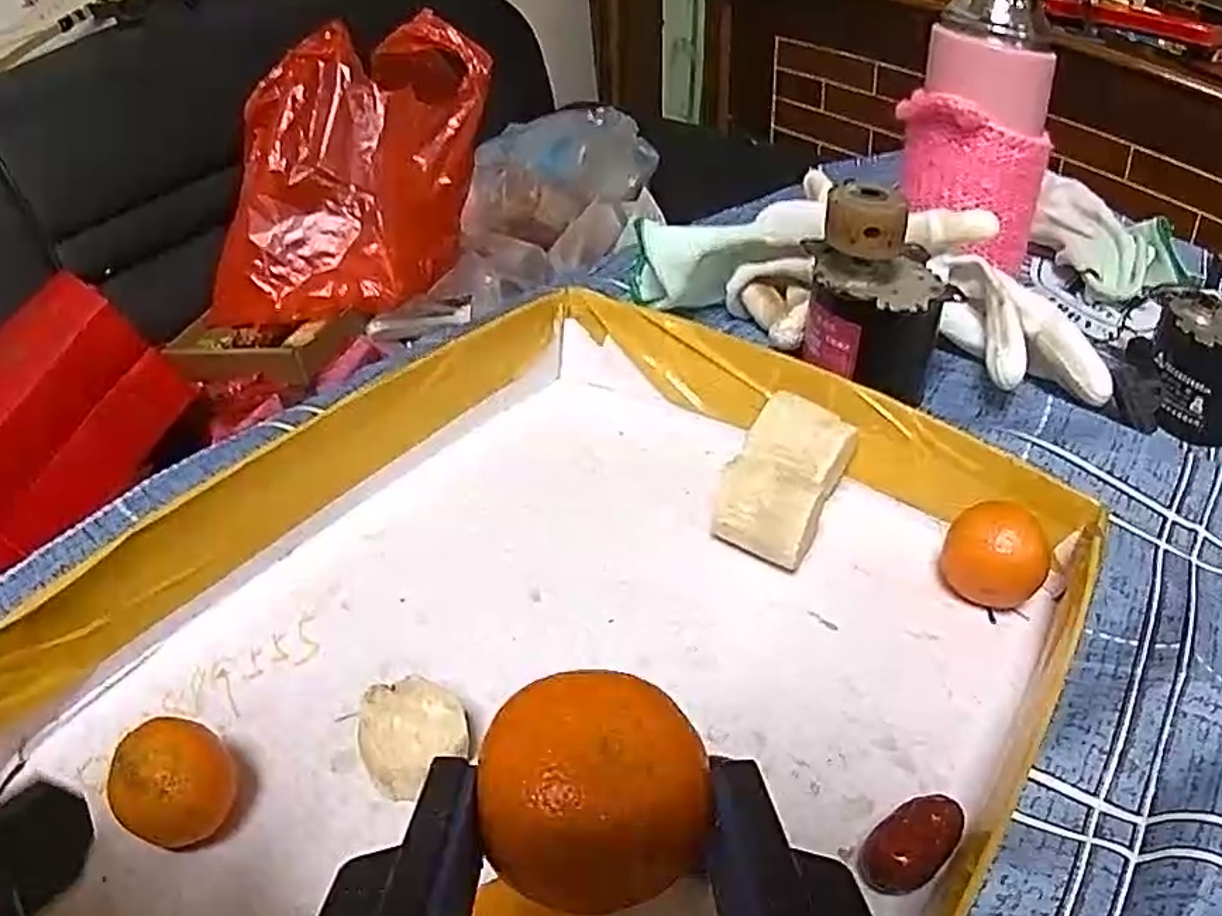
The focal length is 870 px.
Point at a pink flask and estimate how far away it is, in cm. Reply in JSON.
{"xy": [983, 119], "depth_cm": 35.0}
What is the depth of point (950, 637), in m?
0.256
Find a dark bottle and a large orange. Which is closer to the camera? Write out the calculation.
Dark bottle: pixel (870, 295), depth ≈ 31.6 cm
Large orange: pixel (595, 791), depth ≈ 11.0 cm
Compare the depths: 11.0 < 31.6
Answer: large orange
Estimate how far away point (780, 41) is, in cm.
114.8
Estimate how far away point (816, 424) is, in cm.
27.9
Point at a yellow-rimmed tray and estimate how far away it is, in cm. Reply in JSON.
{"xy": [966, 696], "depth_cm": 23.8}
